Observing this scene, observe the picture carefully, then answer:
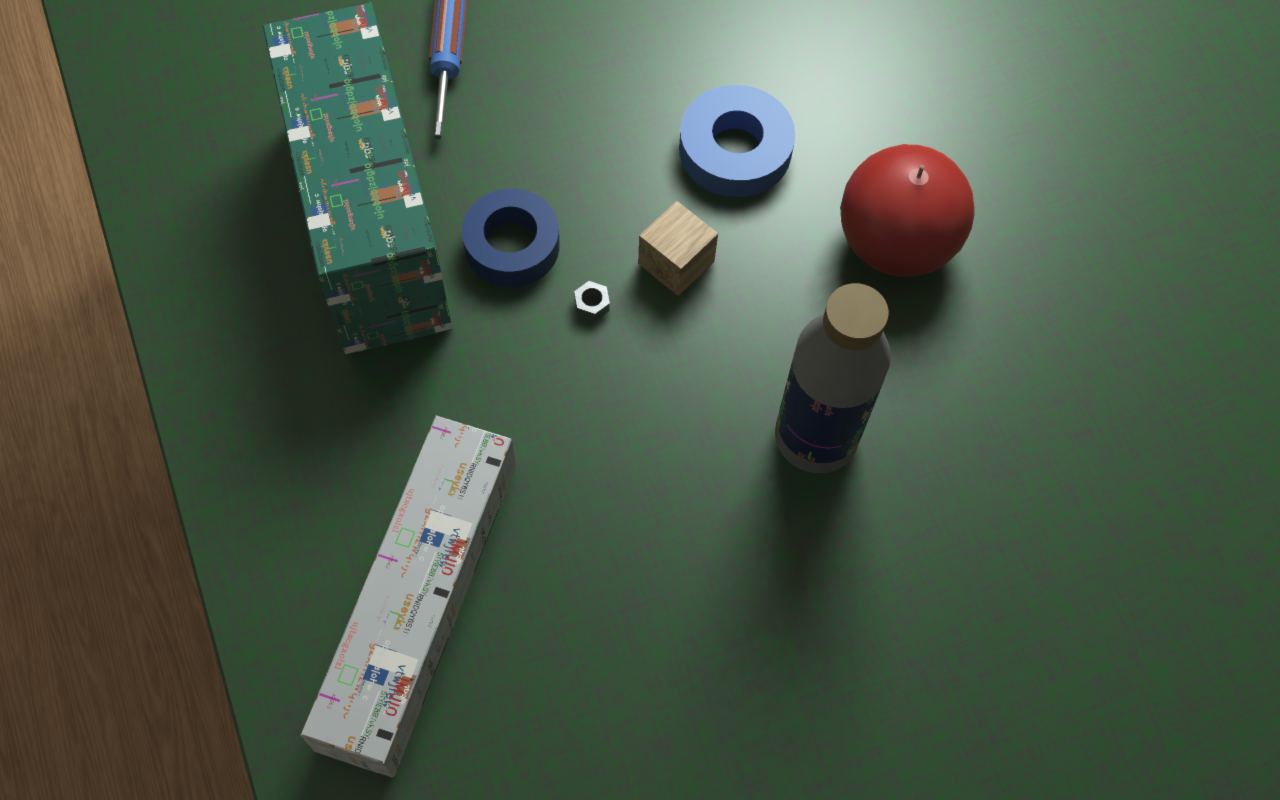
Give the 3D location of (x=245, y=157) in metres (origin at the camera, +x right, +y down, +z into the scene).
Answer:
(-0.245, -0.151, 0.918)

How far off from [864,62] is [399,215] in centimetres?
34.3

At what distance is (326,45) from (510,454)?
257 millimetres

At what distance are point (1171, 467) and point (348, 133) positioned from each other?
0.501m

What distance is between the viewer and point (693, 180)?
0.918m

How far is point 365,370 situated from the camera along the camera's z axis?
2.813 feet

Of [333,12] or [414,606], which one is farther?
[333,12]

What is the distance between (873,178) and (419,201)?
0.258 meters

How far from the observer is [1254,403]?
0.862 meters

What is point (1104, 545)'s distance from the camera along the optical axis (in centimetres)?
82.2

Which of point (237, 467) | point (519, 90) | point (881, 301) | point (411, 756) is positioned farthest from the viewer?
point (519, 90)

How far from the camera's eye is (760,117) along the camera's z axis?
916mm

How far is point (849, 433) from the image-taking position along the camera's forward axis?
790mm

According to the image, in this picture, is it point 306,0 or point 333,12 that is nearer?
point 333,12

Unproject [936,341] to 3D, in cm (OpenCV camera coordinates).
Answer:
(17.6, -3.5, 87.4)

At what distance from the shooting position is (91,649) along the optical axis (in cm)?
142.7

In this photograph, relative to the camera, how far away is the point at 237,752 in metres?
1.389
